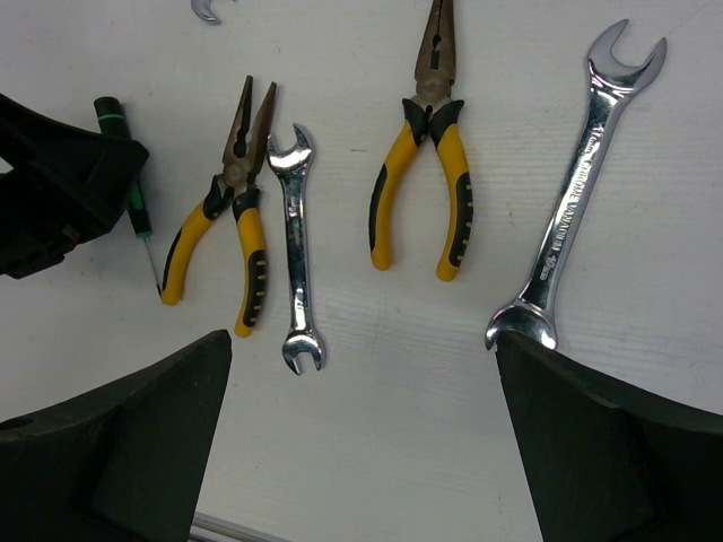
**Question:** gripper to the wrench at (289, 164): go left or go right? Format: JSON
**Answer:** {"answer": "left"}

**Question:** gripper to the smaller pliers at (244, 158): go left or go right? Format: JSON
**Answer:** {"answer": "left"}

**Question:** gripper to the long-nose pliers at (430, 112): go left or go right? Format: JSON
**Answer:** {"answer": "right"}

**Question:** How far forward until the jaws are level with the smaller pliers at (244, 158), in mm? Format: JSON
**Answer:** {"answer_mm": 158}

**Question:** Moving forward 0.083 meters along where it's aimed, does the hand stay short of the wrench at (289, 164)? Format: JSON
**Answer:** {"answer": true}

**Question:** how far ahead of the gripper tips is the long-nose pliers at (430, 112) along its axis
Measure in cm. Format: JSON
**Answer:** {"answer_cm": 14.6}

